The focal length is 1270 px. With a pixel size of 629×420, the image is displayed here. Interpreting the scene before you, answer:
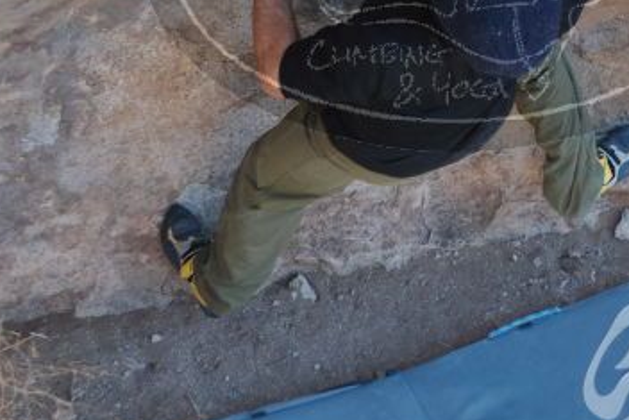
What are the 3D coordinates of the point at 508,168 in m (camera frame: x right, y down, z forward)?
(0.49, -0.10, 3.18)

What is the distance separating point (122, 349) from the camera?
10.3ft

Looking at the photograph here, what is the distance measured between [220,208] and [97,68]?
1.83ft

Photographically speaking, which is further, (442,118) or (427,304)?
(427,304)

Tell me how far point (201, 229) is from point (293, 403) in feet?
1.50

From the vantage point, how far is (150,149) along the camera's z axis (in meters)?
2.87

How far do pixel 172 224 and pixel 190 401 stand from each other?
0.42 meters

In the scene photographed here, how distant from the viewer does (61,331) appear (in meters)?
3.11

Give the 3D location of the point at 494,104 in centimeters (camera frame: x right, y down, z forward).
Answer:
(34, -20, 237)

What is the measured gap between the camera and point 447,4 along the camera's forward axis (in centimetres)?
211

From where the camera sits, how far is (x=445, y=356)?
298 centimetres

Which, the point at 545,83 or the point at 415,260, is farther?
the point at 415,260

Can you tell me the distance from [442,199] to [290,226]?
1.66ft

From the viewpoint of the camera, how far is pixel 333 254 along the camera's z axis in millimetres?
3221

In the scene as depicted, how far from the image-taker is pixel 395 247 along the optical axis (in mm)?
3258

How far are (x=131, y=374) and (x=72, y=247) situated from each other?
0.34m

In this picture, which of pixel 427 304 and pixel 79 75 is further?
pixel 427 304

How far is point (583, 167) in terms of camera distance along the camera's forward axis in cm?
279

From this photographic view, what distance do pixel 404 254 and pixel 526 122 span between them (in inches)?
21.7

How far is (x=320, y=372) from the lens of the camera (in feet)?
10.3

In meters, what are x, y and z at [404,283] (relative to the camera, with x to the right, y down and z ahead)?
(0.23, 0.19, 3.27)
